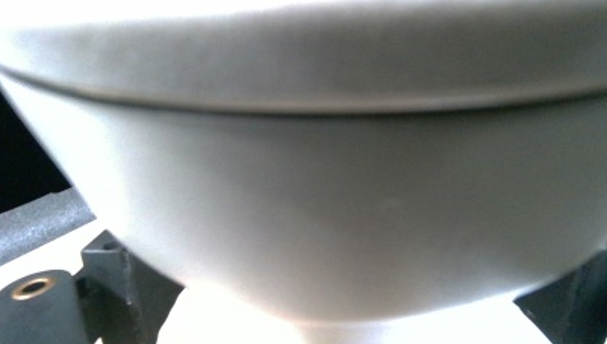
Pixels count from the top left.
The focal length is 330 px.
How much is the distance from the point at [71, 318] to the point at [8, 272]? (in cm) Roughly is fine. 54 cm
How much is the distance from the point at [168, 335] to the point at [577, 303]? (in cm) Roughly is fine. 41 cm
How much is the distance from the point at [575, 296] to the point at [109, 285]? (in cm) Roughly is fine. 10 cm
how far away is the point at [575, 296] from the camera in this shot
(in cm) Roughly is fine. 7 cm
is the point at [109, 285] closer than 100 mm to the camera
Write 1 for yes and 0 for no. 1
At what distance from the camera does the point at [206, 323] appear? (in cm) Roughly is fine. 39 cm
